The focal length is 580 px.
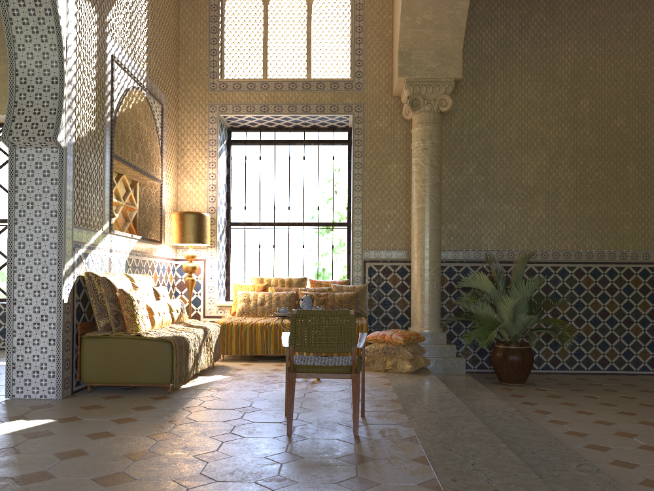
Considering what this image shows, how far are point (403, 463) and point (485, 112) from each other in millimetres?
9191

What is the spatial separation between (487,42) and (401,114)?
7.56ft

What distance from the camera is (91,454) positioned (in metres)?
4.79

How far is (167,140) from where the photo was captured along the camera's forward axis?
38.0ft

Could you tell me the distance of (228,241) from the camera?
42.9 ft

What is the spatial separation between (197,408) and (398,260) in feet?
20.9

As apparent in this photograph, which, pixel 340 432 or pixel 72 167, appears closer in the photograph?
pixel 340 432

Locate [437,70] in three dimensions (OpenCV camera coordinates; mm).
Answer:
(2077, -3289, 11120)

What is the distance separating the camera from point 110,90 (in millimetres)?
8724

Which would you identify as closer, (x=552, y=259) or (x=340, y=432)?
(x=340, y=432)

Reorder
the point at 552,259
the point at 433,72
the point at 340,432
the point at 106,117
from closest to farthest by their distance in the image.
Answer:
the point at 340,432
the point at 106,117
the point at 433,72
the point at 552,259

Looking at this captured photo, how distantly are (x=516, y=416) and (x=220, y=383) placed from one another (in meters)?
4.09

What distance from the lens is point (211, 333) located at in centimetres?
942

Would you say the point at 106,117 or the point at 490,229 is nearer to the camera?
the point at 106,117

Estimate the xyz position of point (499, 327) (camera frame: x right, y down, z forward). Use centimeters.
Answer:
(295, 140, 982)

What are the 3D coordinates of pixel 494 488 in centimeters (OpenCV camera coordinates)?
(120, 174, 409)

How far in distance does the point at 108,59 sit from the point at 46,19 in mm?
1527

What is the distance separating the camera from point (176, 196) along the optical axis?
480 inches

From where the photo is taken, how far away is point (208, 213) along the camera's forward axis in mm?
12171

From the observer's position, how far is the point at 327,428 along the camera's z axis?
5.73 meters

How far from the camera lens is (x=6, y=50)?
12518mm

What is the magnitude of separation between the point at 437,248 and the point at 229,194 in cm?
493

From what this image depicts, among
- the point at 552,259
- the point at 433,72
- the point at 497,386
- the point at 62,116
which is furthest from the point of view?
the point at 552,259
